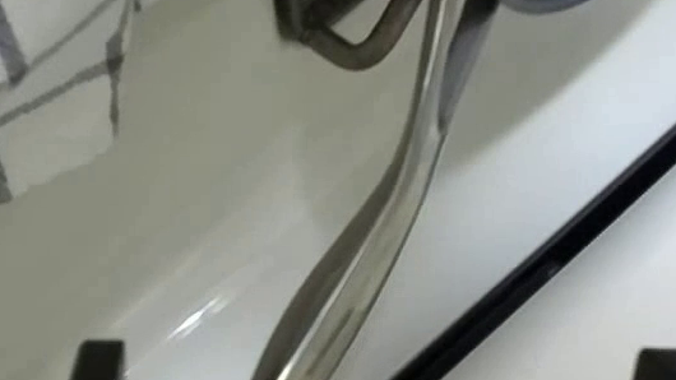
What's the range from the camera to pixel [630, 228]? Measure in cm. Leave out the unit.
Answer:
41.5
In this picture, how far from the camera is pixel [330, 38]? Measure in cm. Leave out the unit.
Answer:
35.3
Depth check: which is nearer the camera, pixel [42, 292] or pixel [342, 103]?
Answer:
pixel [42, 292]
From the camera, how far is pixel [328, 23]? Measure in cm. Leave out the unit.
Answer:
35.7
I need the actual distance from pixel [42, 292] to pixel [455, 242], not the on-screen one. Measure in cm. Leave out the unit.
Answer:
17.4
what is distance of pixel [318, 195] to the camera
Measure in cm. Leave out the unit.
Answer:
41.2
